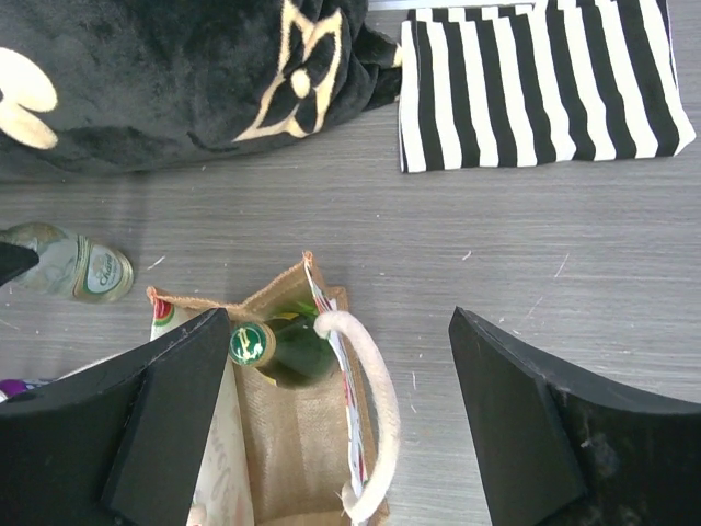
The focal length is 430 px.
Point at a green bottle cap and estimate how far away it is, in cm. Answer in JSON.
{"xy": [252, 344], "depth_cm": 25.9}
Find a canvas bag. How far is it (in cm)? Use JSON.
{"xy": [286, 477], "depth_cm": 41.2}
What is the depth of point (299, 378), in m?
0.334
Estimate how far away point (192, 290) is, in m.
0.474
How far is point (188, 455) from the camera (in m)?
0.112
